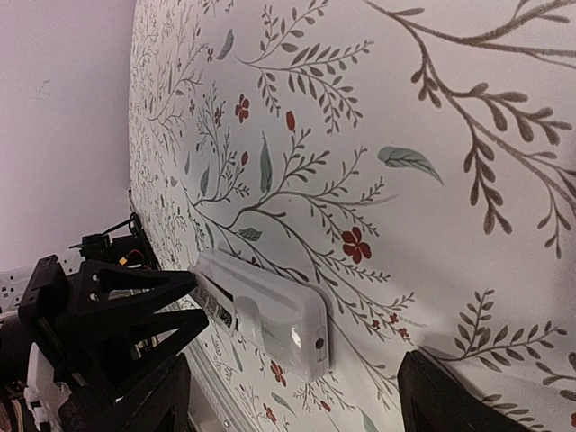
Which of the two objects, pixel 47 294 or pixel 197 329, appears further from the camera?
pixel 197 329

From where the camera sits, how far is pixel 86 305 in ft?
0.440

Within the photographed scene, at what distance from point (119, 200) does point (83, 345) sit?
67.6 cm

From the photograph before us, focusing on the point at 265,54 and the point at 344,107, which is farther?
the point at 265,54

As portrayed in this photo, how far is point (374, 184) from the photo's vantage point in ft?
0.336

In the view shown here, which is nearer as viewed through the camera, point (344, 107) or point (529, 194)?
point (529, 194)

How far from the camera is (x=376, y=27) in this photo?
88mm

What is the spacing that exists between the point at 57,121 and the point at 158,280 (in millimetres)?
629

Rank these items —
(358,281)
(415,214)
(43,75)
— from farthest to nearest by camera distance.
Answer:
(43,75) > (358,281) > (415,214)

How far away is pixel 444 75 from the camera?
0.241ft

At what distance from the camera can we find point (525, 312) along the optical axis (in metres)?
0.063

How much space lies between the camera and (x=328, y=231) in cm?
12.6

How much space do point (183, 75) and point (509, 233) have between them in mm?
276

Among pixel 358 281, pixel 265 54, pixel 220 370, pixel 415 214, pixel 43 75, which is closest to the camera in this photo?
pixel 415 214

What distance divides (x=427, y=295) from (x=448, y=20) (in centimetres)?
8.5

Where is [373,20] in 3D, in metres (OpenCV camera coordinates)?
(0.029, -0.066, 0.088)

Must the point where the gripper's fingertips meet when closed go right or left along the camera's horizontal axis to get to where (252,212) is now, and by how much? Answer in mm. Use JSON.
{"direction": "left", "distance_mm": 23}

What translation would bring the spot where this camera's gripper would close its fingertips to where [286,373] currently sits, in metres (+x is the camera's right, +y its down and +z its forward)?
(-0.003, 0.047, 0.083)

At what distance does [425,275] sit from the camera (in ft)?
0.296

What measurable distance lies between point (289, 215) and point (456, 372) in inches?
3.93

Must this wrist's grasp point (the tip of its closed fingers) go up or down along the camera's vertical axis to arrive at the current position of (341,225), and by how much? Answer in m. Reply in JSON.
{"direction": "up", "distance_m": 0.048}

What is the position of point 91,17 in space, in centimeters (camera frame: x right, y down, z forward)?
(-43.8, -43.4, 48.3)

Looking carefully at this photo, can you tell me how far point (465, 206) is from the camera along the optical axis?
7.6 cm

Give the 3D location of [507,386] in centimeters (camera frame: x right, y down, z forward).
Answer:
(6.6, 5.2, 6.7)

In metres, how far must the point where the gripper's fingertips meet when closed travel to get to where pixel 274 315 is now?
0.042

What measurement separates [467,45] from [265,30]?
10.6 cm

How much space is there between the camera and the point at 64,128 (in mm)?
557
